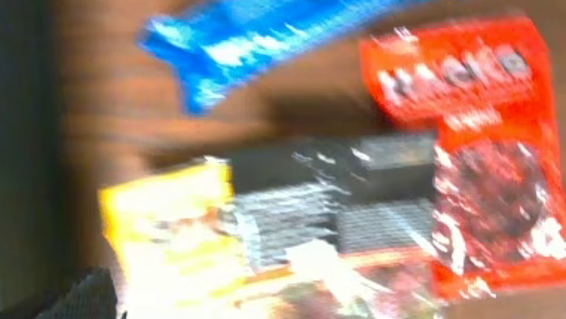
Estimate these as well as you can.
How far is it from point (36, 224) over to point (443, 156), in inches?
I'd say 8.5 inches.
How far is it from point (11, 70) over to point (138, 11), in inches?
I'd say 3.1 inches.
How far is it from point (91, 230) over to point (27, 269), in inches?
I'd say 1.9 inches.
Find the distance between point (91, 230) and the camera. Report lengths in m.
The depth is 0.298 metres.
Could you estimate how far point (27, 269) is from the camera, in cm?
Roughly 25.2 centimetres from the viewpoint.
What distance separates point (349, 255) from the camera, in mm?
263 millimetres, roughly.
